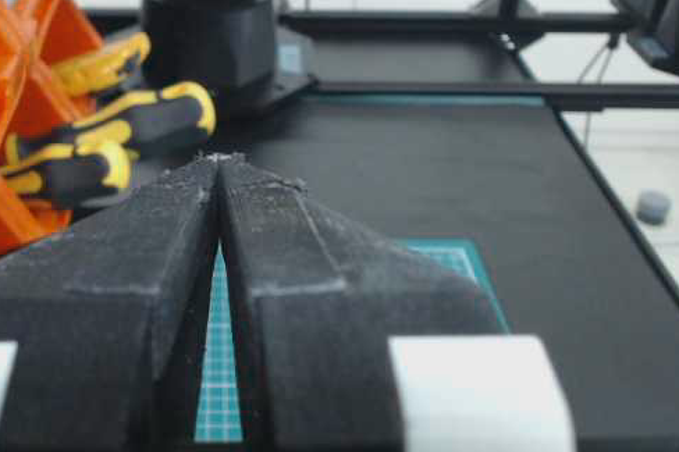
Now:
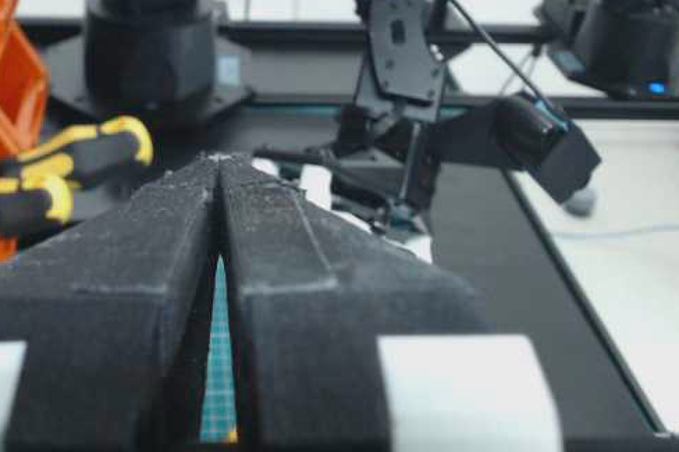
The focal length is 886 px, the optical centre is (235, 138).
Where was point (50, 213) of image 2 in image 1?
[107, 180]
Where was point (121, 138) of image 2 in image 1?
[183, 103]
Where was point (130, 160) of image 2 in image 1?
[192, 127]
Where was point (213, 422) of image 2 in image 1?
hidden
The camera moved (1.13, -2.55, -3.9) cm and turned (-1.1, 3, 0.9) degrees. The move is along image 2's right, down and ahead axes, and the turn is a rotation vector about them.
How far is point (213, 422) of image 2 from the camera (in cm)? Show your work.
Match in image 1: hidden, so can't triangulate
Depth ≈ 44.6 cm
